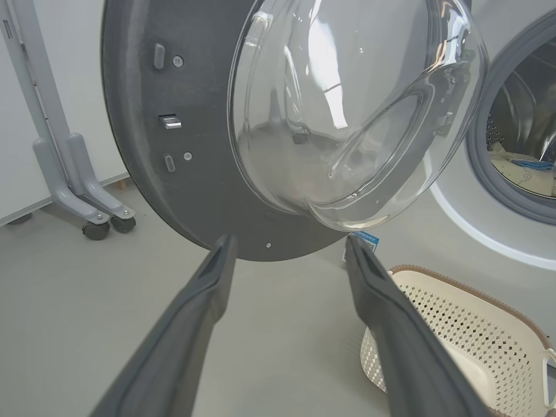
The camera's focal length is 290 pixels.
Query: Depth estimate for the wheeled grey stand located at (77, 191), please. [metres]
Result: around 0.788 metres
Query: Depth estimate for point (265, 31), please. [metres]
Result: around 0.208 metres
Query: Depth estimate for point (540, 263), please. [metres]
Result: around 0.459 metres
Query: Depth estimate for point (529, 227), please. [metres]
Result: around 0.461 metres
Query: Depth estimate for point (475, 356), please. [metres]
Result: around 0.534 metres
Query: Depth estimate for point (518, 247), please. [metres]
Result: around 0.480 metres
